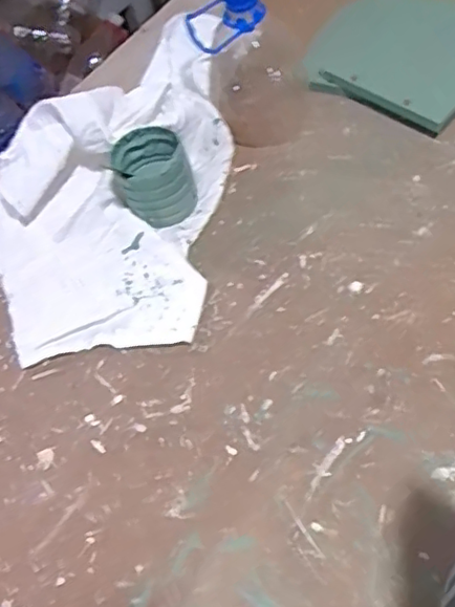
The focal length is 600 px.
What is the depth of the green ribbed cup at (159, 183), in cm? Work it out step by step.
Endpoints: (156, 126), (156, 229)
True span ≈ 9.2 cm
Span in pixels = 229 - 126 = 103 px
Depth = focal length · true span / span in pixels = 600 · 9.2 / 103 = 53.6 cm
